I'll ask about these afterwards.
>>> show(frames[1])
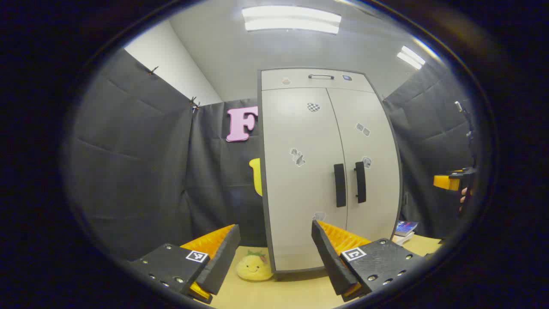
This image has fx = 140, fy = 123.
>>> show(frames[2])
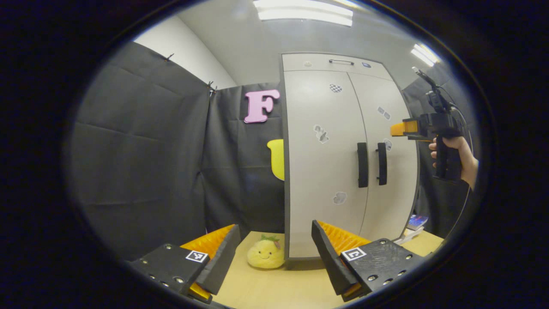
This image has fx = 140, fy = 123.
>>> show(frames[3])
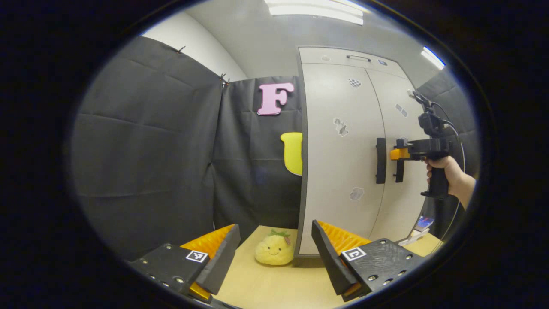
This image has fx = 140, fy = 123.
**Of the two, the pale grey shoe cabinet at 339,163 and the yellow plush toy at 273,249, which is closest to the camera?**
pale grey shoe cabinet

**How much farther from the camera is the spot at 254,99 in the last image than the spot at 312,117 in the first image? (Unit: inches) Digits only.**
22.9

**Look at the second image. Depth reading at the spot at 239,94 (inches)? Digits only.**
42.6

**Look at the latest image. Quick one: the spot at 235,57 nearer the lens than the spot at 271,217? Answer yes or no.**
no

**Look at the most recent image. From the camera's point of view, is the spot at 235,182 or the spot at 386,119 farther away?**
spot at 235,182

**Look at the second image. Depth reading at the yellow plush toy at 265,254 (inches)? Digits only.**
18.2

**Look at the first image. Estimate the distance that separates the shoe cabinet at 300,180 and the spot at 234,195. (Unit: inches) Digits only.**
25.4

